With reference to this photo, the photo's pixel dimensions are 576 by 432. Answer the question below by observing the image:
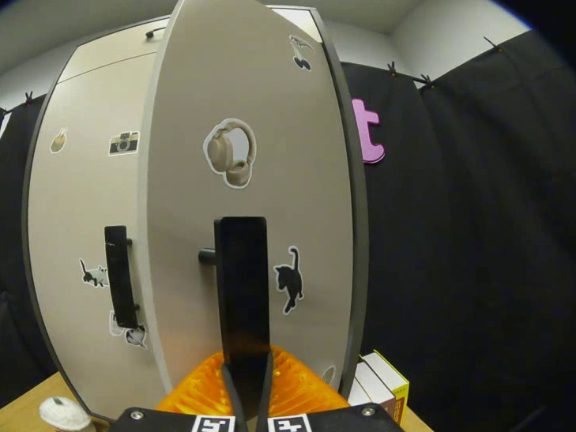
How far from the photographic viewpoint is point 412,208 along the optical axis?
0.725 m

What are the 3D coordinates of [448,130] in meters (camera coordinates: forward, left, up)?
(0.799, -0.639, 0.382)

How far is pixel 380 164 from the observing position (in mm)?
718

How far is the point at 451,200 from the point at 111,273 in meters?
0.947

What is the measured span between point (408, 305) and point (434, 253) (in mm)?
205

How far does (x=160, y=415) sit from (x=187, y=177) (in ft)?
0.379

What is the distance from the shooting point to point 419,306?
27.62 inches

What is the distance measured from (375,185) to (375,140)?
160mm

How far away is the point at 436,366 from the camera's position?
0.697 m

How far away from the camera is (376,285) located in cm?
67.9

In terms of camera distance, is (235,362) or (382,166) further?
(382,166)

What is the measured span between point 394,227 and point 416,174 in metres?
0.218

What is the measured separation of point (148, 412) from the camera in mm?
50

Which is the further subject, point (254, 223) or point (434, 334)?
point (434, 334)

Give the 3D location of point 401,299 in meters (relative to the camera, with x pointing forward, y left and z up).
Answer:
(0.691, -0.361, -0.281)

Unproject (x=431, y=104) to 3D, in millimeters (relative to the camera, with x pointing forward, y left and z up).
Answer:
(798, -585, 500)

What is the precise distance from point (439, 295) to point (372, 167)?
53.2 centimetres

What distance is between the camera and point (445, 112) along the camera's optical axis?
2.646 feet

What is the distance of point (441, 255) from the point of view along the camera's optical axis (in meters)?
0.734

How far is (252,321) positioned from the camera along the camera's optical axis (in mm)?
103
